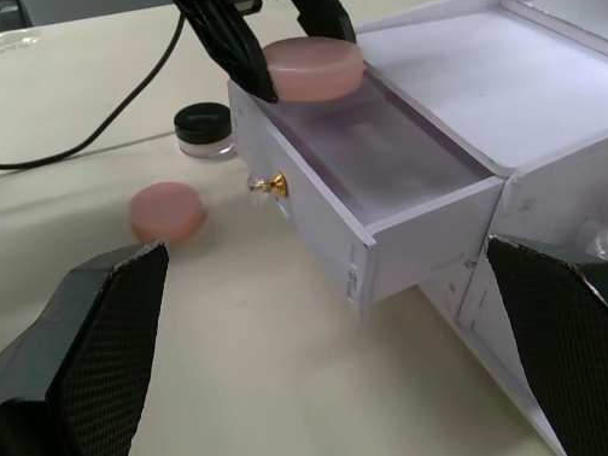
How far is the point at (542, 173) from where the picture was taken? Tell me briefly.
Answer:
From the lens, the point at (542, 173) is about 0.203 metres away.
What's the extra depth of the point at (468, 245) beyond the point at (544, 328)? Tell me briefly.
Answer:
Measured from the camera, the point at (468, 245) sits behind the point at (544, 328) by 0.140 metres.
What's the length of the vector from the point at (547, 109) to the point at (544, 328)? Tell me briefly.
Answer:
Measured point to point, the point at (547, 109) and the point at (544, 328) are 0.186 metres apart.
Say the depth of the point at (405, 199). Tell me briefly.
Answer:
In camera coordinates, the point at (405, 199) has a depth of 0.251 metres.
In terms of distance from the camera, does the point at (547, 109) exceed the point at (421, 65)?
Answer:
Nope
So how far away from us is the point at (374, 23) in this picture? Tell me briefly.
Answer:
The distance between the lens and the point at (374, 23) is 0.303 metres.
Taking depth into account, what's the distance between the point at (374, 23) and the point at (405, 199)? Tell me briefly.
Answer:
Taking depth into account, the point at (374, 23) and the point at (405, 199) are 0.128 metres apart.
